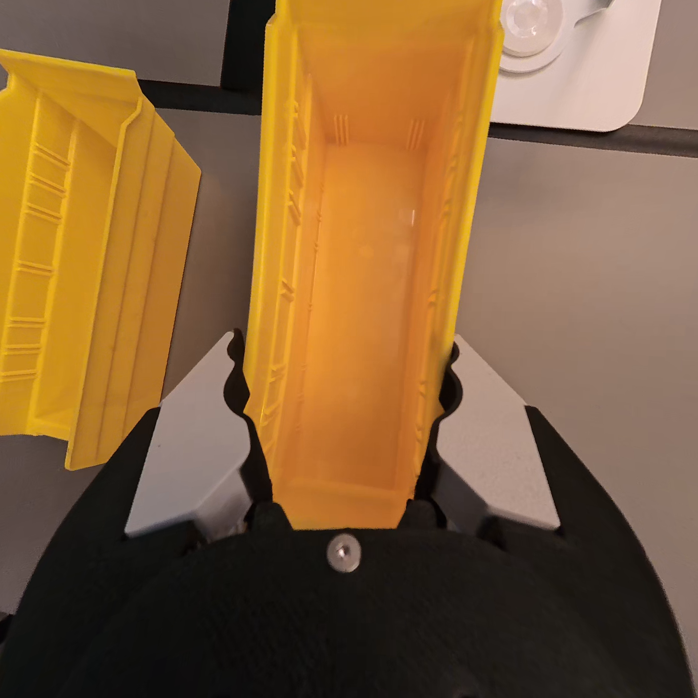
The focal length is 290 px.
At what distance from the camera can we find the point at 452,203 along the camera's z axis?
0.463 feet

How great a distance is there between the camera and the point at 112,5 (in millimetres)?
298

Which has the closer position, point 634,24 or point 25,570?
point 634,24

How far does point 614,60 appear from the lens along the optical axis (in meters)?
0.261

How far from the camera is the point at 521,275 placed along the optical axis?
0.278m

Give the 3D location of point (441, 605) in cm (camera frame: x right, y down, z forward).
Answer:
(1.4, 3.9, 4.4)

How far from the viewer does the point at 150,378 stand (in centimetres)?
28.3

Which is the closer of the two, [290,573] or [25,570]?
[290,573]

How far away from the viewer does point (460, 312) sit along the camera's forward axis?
284 mm

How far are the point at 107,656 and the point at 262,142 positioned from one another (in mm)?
167

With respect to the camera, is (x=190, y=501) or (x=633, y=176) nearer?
(x=190, y=501)

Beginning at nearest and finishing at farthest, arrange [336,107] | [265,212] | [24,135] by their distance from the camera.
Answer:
[265,212] → [336,107] → [24,135]

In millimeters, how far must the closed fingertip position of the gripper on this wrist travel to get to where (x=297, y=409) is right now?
87

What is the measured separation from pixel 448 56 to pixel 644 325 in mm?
282

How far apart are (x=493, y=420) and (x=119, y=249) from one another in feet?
0.865

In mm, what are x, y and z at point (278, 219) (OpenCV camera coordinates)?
(-36, -66, 149)

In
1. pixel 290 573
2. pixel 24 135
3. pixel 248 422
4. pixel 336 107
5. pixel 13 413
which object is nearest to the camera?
pixel 290 573

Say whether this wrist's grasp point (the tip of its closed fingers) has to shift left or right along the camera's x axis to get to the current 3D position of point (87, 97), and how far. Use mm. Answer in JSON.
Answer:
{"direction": "left", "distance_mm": 196}

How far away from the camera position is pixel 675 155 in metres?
0.263

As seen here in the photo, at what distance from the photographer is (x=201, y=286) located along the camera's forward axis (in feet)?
0.994

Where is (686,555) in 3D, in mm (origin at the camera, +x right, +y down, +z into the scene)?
(316, 193, 274)

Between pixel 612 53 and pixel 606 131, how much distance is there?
0.217ft

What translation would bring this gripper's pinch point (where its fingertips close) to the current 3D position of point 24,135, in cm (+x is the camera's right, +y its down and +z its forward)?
(-24.5, -14.9, 6.9)

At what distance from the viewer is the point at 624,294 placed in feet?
0.889

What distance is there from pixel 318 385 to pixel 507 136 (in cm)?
29.1

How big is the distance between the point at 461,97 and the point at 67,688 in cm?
22.7

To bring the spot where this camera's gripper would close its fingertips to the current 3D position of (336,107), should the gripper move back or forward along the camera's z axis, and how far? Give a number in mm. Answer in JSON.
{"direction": "forward", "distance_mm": 37}
